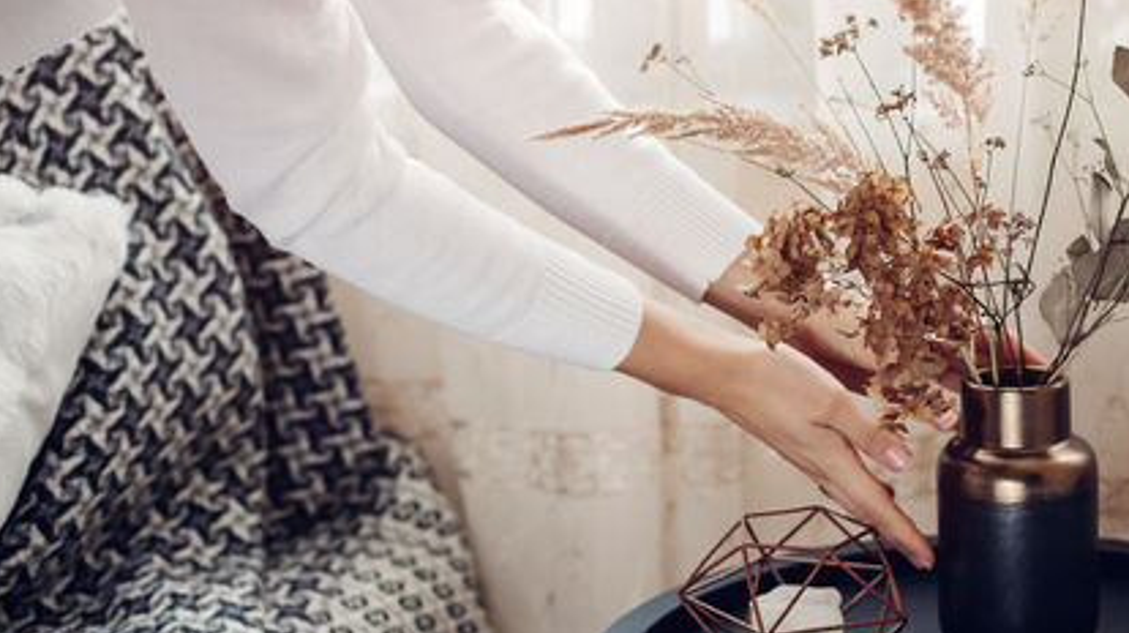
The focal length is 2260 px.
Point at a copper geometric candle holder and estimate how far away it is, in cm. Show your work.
Location: (800, 568)
Edges: (680, 593), (898, 593)
Size in the image = 898 - 680 = 218 px
Real size ≈ 16.1 cm
Distance from the camera = focal length * real size / size in the image = 2260 * 16.1 / 218 = 166.9 cm
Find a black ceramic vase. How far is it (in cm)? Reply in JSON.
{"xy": [1018, 527], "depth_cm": 148.2}
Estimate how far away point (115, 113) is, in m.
2.07
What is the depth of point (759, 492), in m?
2.16
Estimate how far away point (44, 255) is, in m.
1.90
